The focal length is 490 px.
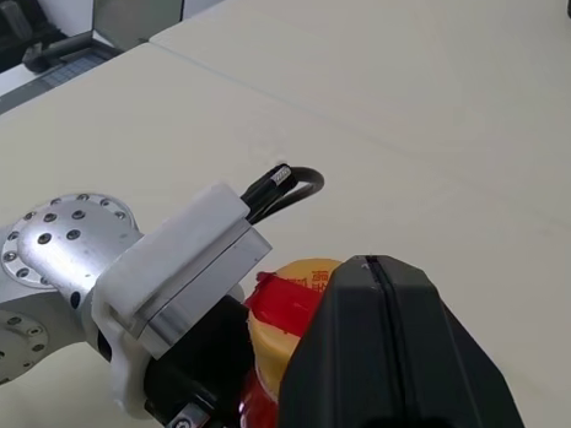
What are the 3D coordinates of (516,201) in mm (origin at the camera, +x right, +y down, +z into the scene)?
(173, -9, 351)

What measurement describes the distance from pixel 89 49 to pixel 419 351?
3.734ft

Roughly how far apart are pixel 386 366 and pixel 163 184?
15.93 inches

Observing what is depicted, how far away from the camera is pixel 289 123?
0.476m

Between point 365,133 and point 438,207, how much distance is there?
116mm

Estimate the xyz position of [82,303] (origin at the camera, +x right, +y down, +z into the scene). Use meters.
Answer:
(-0.078, 0.035, 0.191)

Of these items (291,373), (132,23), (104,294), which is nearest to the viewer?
(291,373)

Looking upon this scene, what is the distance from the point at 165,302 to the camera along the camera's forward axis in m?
0.136

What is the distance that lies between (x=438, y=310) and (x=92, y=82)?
63.6 centimetres

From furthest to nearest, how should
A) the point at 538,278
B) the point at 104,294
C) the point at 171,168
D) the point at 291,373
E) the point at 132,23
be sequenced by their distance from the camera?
the point at 132,23, the point at 171,168, the point at 538,278, the point at 104,294, the point at 291,373

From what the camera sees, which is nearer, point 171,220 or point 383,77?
point 171,220

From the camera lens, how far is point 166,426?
0.174 m

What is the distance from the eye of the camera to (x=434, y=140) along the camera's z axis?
0.417 meters

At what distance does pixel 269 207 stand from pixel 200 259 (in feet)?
0.126

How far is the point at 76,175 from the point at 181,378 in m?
0.374

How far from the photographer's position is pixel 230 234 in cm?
14.5

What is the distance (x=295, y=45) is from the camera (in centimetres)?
59.2

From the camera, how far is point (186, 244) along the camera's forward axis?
13.9 centimetres

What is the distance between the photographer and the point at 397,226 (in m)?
0.355

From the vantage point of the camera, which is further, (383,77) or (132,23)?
(132,23)

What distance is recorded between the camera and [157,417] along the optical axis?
179 mm

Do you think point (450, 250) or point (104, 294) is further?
point (450, 250)

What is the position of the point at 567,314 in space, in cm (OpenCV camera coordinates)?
(17.2, 6.1, 28.0)
